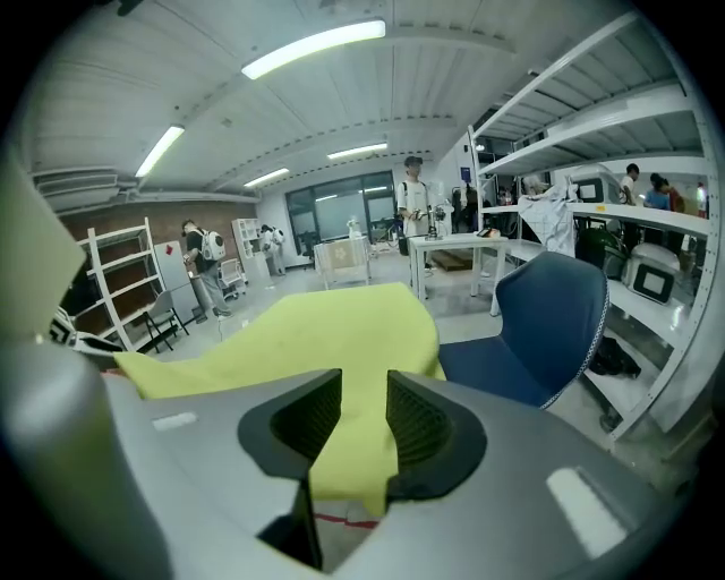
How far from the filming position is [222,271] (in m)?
2.79

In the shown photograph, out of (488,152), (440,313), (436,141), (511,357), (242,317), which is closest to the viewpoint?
(511,357)

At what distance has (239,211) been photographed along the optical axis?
13.221 feet

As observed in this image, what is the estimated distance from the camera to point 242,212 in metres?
4.16

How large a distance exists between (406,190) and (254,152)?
9.903ft

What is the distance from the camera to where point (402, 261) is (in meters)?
4.01

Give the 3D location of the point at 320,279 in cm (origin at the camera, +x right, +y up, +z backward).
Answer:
(-100.8, 18.9, -363.7)

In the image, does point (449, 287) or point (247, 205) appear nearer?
point (449, 287)

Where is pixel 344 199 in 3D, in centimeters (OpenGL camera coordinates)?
(-58.9, 244.6, -439.9)

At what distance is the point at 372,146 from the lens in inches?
102.83

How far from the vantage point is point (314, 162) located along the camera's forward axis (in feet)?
11.80

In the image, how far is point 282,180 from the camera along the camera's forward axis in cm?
420.7

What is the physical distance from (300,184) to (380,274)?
11.753 feet

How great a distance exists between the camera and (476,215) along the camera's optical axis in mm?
3811

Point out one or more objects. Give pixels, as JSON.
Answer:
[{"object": "cloth", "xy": [306, 334]}]

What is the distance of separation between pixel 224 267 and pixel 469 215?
5889 mm

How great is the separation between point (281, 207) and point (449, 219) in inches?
186.60

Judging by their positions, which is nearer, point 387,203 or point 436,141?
point 436,141
